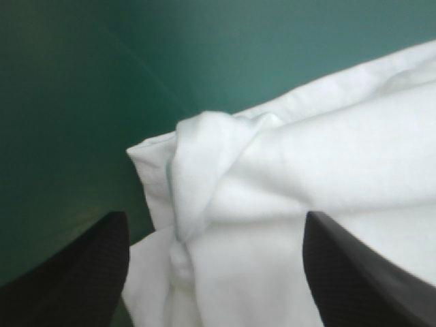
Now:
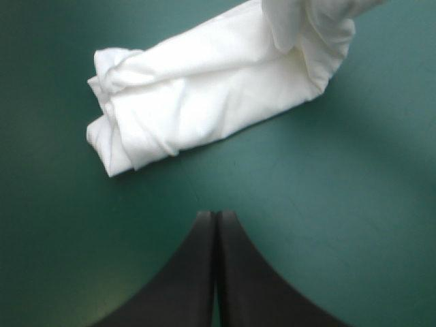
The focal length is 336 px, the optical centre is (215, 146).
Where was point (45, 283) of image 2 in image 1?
out of view
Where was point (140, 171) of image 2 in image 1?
out of view
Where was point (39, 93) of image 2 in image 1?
[20, 130]
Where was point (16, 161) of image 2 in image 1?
out of view
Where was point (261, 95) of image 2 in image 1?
out of view
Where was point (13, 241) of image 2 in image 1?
out of view
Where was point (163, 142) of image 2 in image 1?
out of view
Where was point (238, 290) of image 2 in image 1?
on the gripper
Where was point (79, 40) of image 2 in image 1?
[118, 27]
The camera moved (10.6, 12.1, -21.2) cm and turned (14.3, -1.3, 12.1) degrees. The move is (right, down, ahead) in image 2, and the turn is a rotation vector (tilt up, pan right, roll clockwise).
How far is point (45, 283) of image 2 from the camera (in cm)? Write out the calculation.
Match in image 1: out of view, so can't triangulate
Depth by eye ≈ 34.6 cm
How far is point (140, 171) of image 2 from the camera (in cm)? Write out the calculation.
Match in image 1: out of view, so can't triangulate
Depth by eye ≈ 36.4 cm
